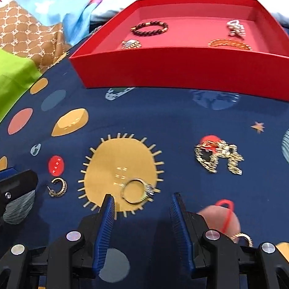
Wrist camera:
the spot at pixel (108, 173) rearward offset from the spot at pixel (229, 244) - 8.3 centimeters
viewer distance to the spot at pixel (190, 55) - 14.9 centimeters
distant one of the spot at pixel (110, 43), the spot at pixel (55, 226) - the spot at pixel (110, 43)
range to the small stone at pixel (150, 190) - 13.5 centimeters
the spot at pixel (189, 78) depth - 17.2 centimeters
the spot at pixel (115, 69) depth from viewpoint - 18.8 centimeters
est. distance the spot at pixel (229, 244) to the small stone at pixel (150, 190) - 7.6 centimeters
